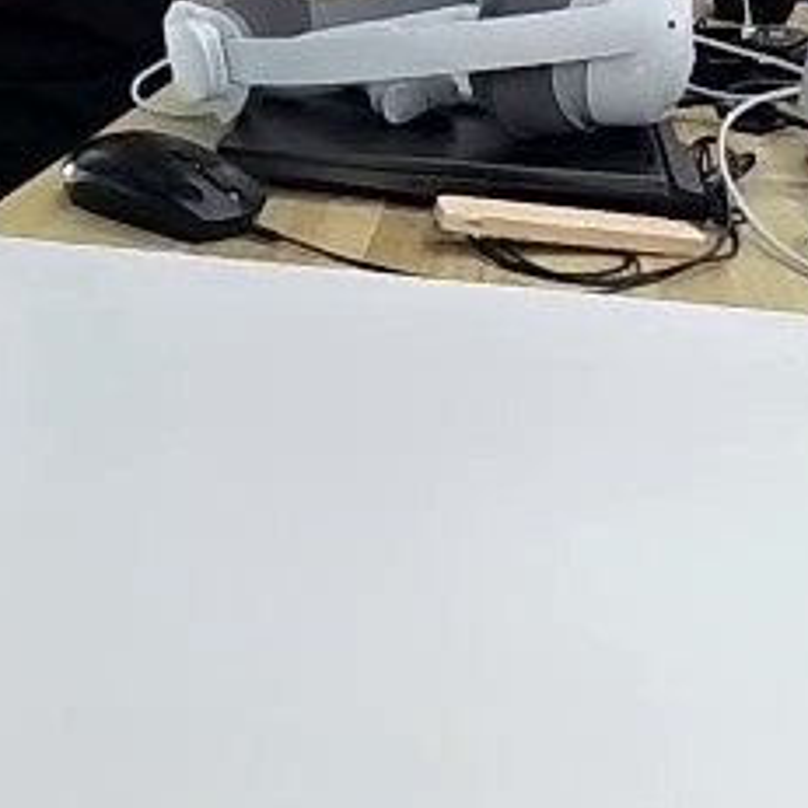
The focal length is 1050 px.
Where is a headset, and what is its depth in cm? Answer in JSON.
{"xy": [575, 43], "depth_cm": 54.0}
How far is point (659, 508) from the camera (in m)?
0.328
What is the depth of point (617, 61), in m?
0.547
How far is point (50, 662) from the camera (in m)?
0.262
